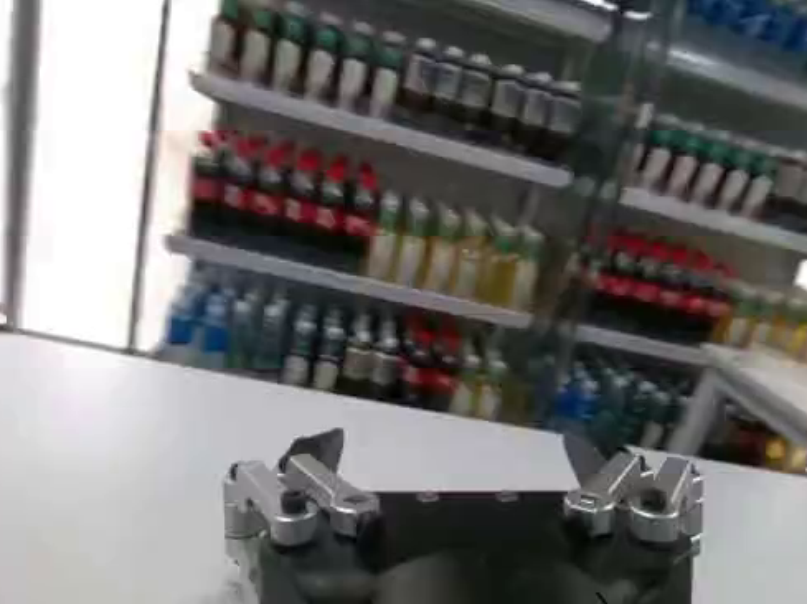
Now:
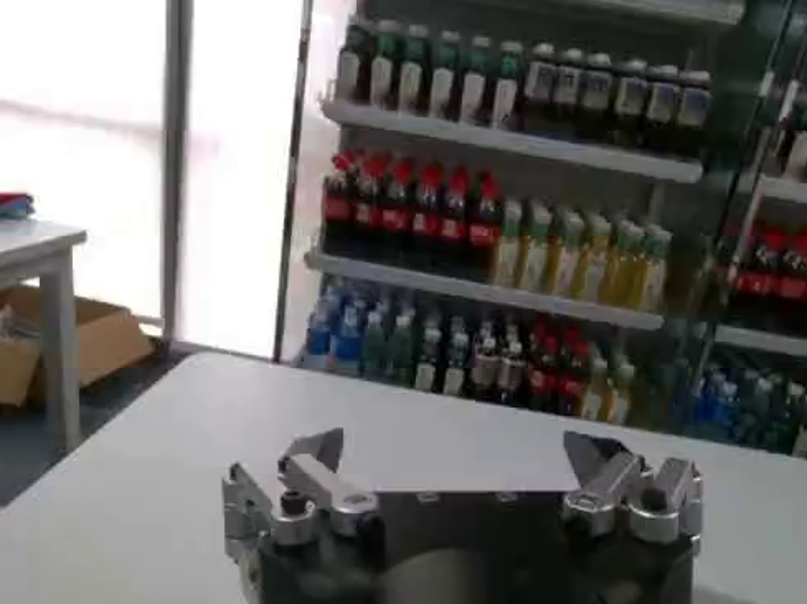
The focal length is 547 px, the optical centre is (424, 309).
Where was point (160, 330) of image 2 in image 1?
[2, 317]
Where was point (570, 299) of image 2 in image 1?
[444, 295]
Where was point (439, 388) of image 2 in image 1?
[310, 382]
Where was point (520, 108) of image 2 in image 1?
[400, 100]
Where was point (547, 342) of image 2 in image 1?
[420, 337]
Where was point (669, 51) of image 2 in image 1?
[543, 60]
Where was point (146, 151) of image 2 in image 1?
out of view
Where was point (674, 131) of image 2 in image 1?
[545, 137]
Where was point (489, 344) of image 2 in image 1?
[362, 337]
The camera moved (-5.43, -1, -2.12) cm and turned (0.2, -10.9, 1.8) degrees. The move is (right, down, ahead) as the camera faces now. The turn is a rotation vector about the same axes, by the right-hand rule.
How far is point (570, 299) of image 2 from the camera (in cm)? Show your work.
Same point in image 1: (444, 295)
Lens distortion: small
Corrected for the turn = (444, 295) rotated by (-0.2, 10.9, -1.8) degrees = (550, 294)
Parallax in x = 550 − 570 = -20 px
Pixels from centre = 550 − 424 = 126 px
Depth = (focal length × move right − pixels from centre × move ahead) / parallax = (547 × (-5.43) − 126 × (-2.12)) / (-20) = (-2970.21 − (-267.12)) / (-20) = -2703.09 / (-20) = 135.2 cm
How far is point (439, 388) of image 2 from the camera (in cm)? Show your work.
Same point in image 1: (310, 382)
Lens distortion: small
Corrected for the turn = (310, 382) rotated by (-0.2, 10.9, -1.8) degrees = (418, 384)
Parallax in x = 418 − 439 = -21 px
Pixels from centre = 418 − 424 = -6 px
Depth = (focal length × move right − pixels from centre × move ahead) / parallax = (547 × (-5.43) − (-6) × (-2.12)) / (-21) = (-2970.21 − 12.72) / (-21) = -2982.93 / (-21) = 142.0 cm
